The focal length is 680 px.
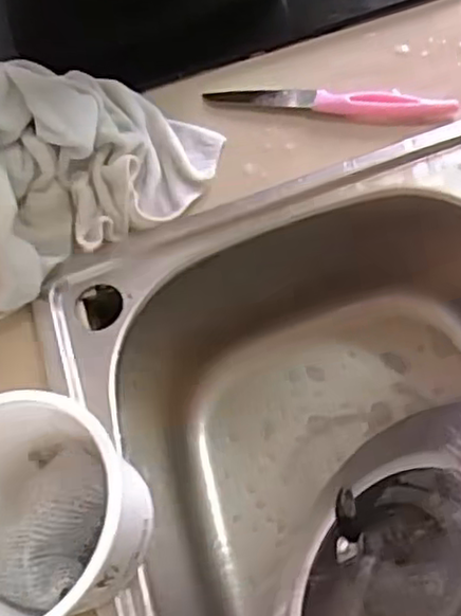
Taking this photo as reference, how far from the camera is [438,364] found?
0.590 metres

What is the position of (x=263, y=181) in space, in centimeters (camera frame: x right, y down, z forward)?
(2.7, -9.6, 50.8)

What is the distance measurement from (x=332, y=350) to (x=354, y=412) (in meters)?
0.058

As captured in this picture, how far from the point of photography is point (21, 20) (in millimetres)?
551

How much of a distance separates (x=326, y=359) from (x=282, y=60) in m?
0.262

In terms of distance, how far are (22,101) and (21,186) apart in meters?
0.060

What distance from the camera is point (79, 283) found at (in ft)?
1.628

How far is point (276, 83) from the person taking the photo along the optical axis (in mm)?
548

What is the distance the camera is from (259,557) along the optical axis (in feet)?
1.815

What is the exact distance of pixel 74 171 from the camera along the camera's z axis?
0.515 meters

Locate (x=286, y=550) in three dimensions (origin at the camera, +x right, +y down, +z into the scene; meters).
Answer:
(0.047, 0.190, 0.551)

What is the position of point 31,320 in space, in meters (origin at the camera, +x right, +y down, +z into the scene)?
(-0.134, 0.007, 0.495)

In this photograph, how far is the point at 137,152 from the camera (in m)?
0.512

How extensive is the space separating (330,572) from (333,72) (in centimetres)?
37.1

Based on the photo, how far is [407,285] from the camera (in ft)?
1.876

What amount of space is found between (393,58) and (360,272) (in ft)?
0.585

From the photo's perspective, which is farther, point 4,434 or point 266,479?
point 266,479

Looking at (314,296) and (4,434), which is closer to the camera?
(4,434)

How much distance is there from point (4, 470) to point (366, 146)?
323 mm

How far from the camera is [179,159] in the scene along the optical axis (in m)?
0.518
